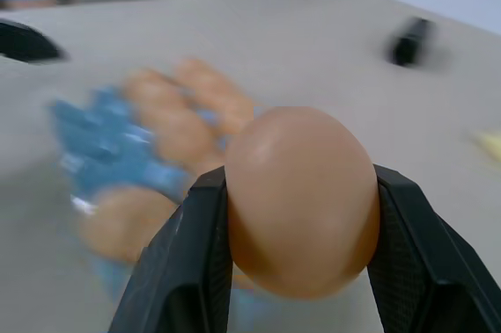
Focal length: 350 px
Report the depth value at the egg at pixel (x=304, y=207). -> 7.2 cm.
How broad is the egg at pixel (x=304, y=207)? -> 3.4 cm.
